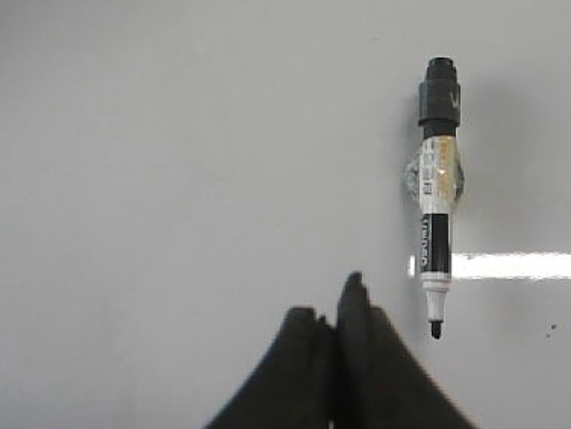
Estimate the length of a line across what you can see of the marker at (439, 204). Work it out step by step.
Physical span ~ 13.4 cm
Endpoints: (439, 58), (439, 337)
Span in the image = 337 - 58 = 279 px
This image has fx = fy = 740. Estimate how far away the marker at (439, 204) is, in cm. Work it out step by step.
Depth = focal length * physical span / span in the image = 740 * 13.4 / 279 = 35.5 cm
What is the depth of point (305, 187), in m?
0.382
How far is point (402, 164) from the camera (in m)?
0.383
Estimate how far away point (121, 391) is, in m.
0.367
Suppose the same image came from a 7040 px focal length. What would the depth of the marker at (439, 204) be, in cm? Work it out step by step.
Depth = focal length * physical span / span in the image = 7040 * 13.4 / 279 = 338.1 cm
